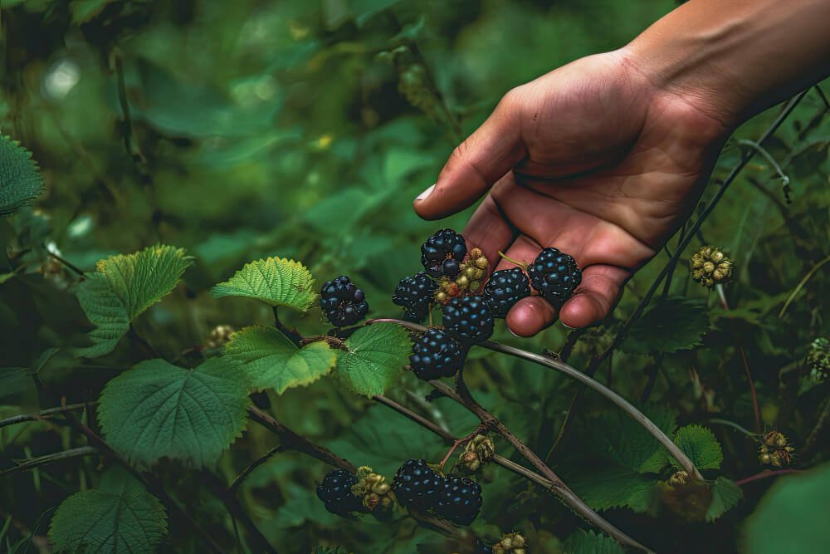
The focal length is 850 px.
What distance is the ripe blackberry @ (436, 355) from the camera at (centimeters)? 34.7 cm
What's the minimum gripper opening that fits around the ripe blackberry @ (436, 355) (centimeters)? 2.0 cm
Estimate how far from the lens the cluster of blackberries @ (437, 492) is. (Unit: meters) 0.365 m
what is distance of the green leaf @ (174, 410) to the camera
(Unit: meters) 0.334 m
